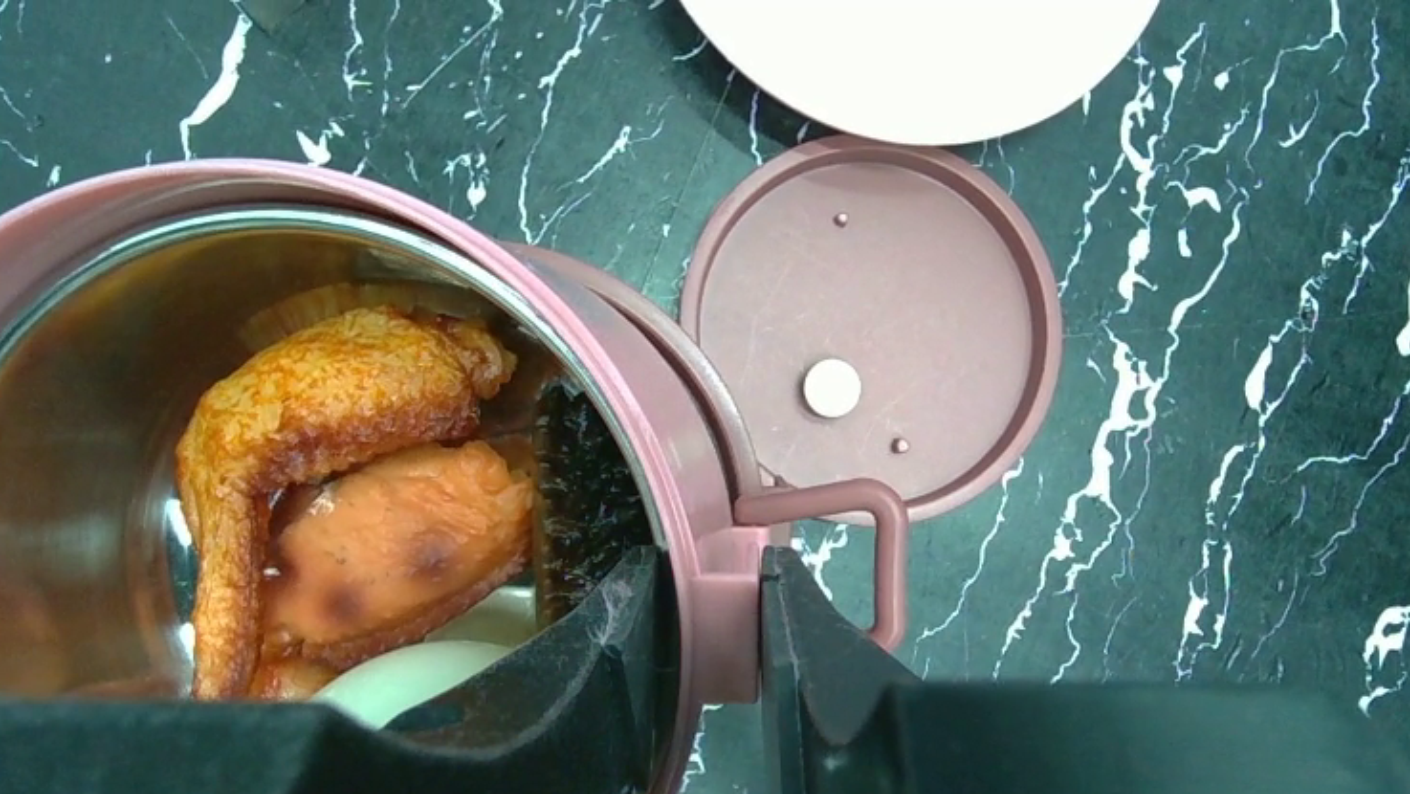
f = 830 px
Query: From the camera's view, to reach the maroon disc lid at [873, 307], which way must the food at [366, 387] travel horizontally?
Result: Right
Query: Would a finger opening of 4 cm be too small for the food? Return a boolean.
Result: True
Query: Would getting the food to the maroon disc lid involve moving it closer to the camera or farther from the camera?
Result: Farther
